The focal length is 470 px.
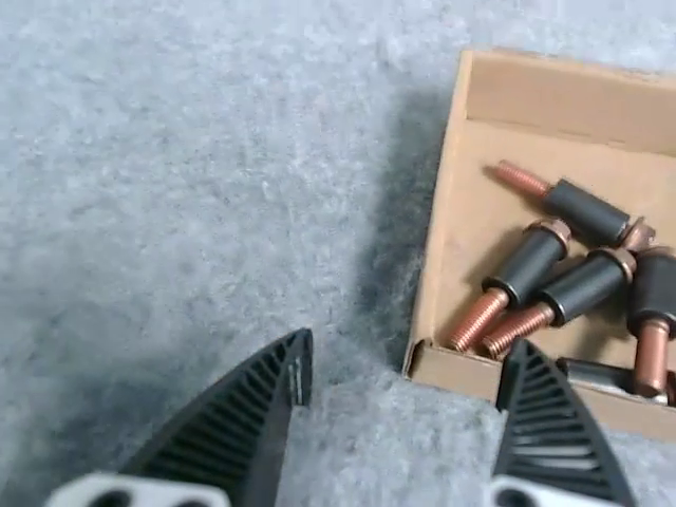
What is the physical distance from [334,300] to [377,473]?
0.218 feet

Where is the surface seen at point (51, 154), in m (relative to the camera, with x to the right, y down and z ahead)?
(-0.146, -0.048, 0.233)

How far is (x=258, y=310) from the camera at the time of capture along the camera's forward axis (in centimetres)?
19.1

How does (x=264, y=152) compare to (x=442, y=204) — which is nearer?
(x=442, y=204)

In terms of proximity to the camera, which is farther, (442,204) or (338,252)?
(338,252)

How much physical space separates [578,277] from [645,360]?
39mm

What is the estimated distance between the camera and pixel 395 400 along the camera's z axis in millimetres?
173

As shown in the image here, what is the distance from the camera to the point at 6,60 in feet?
0.886

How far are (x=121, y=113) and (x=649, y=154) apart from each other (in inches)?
10.65

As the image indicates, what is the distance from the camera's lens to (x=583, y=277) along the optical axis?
0.185 meters

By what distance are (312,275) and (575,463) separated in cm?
13.3

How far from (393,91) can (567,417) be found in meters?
0.211

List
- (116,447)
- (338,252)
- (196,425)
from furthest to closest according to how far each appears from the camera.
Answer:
(338,252)
(116,447)
(196,425)

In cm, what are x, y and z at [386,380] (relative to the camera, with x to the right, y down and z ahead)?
(1.3, 4.7, 17.7)

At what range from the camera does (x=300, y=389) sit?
0.115m

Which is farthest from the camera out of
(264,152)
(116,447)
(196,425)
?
(264,152)

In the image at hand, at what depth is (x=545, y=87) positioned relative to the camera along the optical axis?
22.4cm

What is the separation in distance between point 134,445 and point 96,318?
0.054 meters

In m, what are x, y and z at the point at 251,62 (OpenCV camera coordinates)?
(-0.056, -0.109, 0.274)

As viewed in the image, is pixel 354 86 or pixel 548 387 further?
pixel 354 86

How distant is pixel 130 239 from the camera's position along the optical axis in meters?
0.208

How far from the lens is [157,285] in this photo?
7.74 inches

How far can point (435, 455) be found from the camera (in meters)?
0.163
